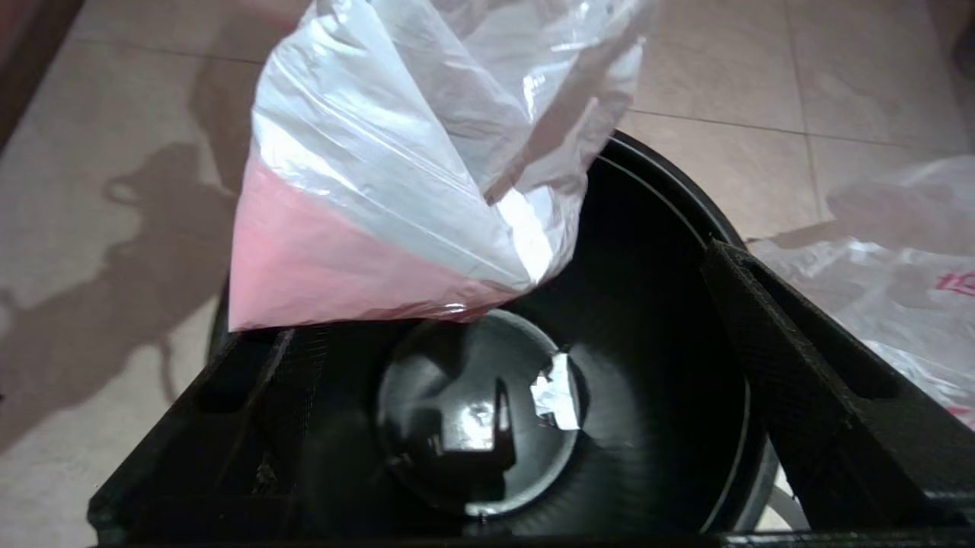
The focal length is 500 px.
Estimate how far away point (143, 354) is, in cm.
47.3
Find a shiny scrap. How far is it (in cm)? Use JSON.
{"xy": [556, 392], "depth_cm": 46.1}
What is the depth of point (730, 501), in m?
0.209
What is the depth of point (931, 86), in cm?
60.9
